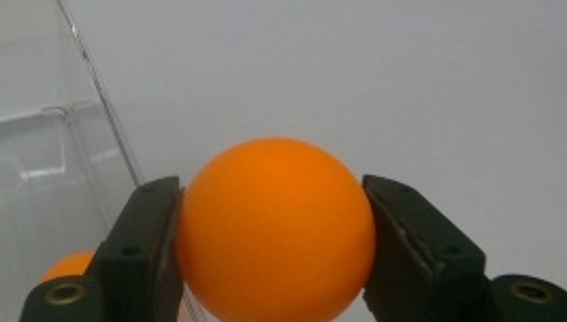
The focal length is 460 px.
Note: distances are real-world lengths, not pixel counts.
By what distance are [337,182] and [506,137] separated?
27.1 centimetres

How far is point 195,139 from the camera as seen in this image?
0.246m

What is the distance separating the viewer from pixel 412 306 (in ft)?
0.227

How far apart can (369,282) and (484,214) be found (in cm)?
20.6

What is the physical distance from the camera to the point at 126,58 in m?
0.271

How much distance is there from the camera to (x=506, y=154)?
0.303 meters

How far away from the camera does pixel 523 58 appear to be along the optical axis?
37.7cm

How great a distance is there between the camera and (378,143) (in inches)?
11.03

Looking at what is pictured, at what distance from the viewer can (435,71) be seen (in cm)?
34.0

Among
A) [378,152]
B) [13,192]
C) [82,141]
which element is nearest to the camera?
[13,192]

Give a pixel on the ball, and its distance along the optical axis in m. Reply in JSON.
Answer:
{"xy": [273, 235], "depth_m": 0.069}

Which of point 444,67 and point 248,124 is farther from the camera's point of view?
point 444,67

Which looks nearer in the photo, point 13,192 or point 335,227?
point 335,227

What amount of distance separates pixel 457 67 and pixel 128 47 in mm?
228

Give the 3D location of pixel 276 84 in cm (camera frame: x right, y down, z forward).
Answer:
(-0.6, -4.7, 29.0)

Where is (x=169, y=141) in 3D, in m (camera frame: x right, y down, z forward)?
(-0.061, -0.010, 0.241)

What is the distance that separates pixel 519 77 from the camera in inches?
14.13

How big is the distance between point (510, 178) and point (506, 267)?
6.4 centimetres
